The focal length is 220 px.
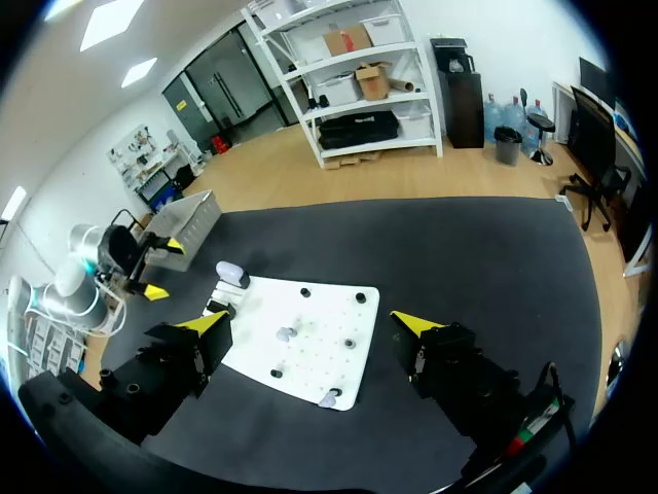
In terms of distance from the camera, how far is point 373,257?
0.311 m

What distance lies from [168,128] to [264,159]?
2.729 m

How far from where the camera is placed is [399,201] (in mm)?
366

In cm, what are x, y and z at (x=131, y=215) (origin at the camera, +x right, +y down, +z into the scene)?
(-271.1, -35.2, 231.3)

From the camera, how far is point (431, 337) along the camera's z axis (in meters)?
0.067

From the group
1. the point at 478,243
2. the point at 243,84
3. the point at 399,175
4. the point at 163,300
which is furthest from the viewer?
the point at 243,84

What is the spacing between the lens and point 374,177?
1.674 meters

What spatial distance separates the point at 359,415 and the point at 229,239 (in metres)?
0.449

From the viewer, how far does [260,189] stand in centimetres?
220.9

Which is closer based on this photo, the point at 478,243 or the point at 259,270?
the point at 478,243

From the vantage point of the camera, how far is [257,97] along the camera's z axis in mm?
3241

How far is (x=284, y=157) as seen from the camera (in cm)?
256.3

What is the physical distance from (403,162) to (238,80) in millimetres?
3345

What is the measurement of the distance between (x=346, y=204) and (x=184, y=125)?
5013 millimetres

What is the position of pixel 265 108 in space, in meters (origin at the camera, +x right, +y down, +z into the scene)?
(-0.932, -2.412, 3.413)

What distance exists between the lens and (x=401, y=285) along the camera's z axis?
0.265m

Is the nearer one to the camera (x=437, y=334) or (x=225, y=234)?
(x=437, y=334)

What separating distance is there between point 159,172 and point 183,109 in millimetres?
1610

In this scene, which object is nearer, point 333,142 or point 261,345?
point 261,345

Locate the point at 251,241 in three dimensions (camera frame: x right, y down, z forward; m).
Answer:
(-0.139, 0.004, 0.453)

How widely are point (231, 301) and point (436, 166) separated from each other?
1.754 meters

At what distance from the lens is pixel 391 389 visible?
0.185m

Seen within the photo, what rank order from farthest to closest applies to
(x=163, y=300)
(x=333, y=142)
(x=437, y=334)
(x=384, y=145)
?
(x=333, y=142) → (x=384, y=145) → (x=163, y=300) → (x=437, y=334)
